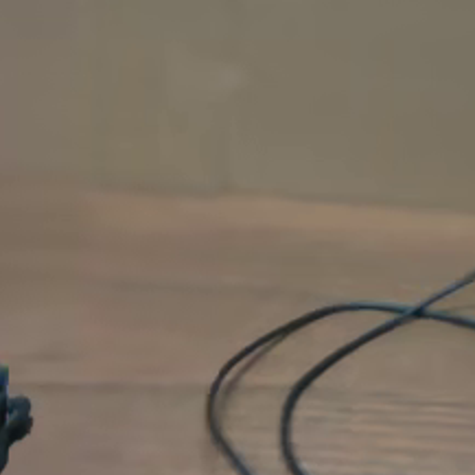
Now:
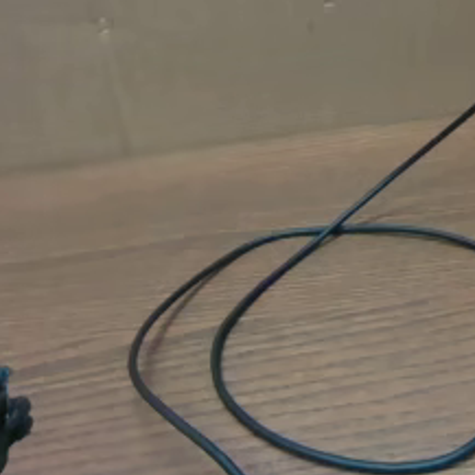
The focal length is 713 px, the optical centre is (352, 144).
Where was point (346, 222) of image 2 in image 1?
[430, 306]
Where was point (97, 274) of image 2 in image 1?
[184, 305]
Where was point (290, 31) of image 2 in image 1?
[405, 109]
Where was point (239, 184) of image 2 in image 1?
[329, 246]
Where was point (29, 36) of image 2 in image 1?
[164, 66]
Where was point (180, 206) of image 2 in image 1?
[270, 255]
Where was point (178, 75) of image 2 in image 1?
[291, 129]
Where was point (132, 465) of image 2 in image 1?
out of view
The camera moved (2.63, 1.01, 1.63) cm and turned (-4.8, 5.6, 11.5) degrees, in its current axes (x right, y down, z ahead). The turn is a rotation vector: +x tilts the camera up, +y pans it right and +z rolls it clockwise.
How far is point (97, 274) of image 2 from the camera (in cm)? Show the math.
Same point in image 1: (184, 305)
Lens distortion: small
With the camera's turn undone = (184, 305) rotated by (4.8, -5.6, -11.5) degrees = (143, 284)
Parallax in x = 143 - 97 = 46 px
Pixels from centre = 143 - 352 = -209 px
Depth = (focal length · move right - pixels from centre · move ahead) / parallax = (713 · 2.63 - (-209) · 1.63) / 46 = (1875.19 - (-340.67)) / 46 = 2215.86 / 46 = 48.2 cm
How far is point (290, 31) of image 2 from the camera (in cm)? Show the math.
Same point in image 1: (405, 109)
Lens distortion: small
With the camera's turn undone = (405, 109) rotated by (4.8, -5.6, -11.5) degrees = (322, 46)
Parallax in x = 322 - 290 = 32 px
Pixels from centre = 322 - 352 = -30 px
Depth = (focal length · move right - pixels from centre · move ahead) / parallax = (713 · 2.63 - (-30) · 1.63) / 32 = (1875.19 - (-48.9)) / 32 = 1924.09 / 32 = 60.1 cm
